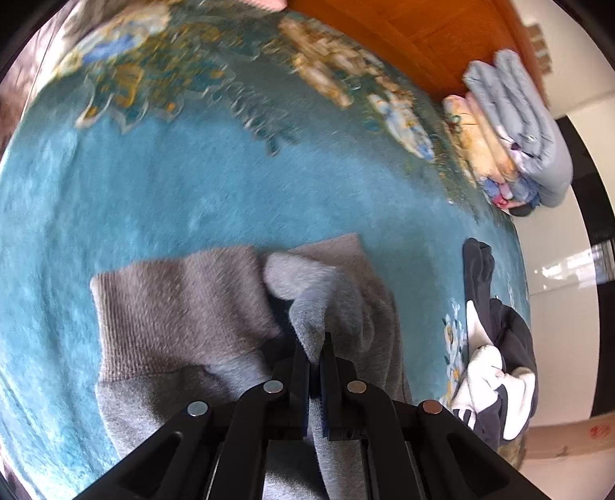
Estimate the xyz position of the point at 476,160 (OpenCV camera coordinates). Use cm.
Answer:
(57.8, -32.3, 65.1)

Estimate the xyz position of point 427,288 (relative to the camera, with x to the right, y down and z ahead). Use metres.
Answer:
(0.152, 0.046, 0.280)

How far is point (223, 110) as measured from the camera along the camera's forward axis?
184 millimetres

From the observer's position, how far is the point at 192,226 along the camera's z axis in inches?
5.63

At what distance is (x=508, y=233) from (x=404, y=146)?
0.884 m

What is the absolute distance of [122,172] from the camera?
0.122 meters

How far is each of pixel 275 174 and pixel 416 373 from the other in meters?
0.247

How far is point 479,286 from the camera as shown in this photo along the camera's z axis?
1.168ft

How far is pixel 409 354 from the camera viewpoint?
8.86 inches

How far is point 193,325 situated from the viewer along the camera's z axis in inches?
4.04

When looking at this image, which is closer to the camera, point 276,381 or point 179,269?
point 276,381

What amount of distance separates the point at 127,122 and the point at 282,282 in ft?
0.561

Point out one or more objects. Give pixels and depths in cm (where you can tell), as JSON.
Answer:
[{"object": "teal patterned blanket", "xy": [187, 172], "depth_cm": 15.0}, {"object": "orange headboard", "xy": [404, 29]}, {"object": "grey fleece sweater", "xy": [180, 312], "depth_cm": 10.2}]

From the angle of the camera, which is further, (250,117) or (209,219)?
(250,117)

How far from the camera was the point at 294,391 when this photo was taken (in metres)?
0.072

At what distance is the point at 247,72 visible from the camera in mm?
219

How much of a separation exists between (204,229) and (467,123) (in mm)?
940

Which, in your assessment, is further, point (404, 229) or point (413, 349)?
point (404, 229)
